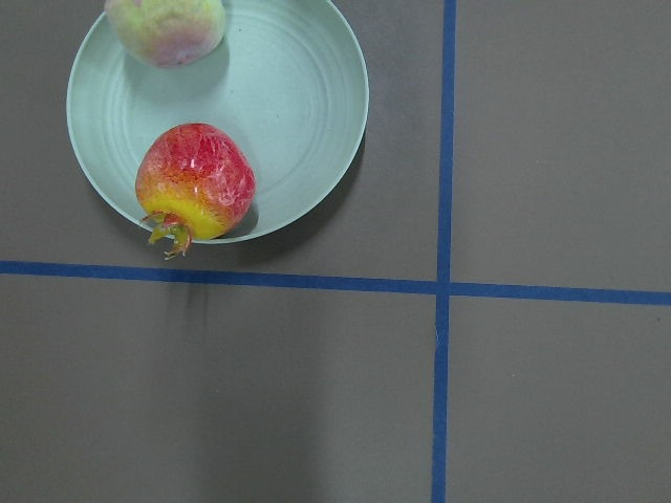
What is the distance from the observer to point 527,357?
1.202 ft

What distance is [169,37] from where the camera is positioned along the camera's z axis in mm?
332

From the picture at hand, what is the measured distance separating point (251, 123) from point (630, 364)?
347 millimetres

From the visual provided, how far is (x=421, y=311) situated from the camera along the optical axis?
0.37 meters

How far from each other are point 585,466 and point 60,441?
39.3 cm

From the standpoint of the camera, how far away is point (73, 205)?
0.39 meters

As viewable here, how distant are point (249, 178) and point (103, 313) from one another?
16.0 centimetres

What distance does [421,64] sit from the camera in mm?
395

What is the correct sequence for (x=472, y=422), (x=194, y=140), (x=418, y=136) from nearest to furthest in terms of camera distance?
(x=194, y=140) → (x=472, y=422) → (x=418, y=136)

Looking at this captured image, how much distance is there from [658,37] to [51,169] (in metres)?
0.51

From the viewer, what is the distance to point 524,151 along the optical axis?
0.39 m

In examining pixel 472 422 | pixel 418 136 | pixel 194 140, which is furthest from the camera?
pixel 418 136

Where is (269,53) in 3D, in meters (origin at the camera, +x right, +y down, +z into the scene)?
(-0.053, -0.159, 0.393)

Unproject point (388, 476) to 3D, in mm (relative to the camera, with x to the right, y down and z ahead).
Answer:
(39, 168, 358)

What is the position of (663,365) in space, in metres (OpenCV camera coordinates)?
(0.248, 0.088, 0.365)

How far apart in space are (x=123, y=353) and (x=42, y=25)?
0.28 meters

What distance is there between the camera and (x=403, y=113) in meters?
0.39

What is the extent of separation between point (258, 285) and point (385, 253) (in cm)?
10.2

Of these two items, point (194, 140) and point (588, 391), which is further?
point (588, 391)

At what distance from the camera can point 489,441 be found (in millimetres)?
359

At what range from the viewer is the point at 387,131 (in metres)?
0.39

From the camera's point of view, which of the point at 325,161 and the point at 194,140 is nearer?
the point at 194,140

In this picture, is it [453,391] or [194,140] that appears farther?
[453,391]
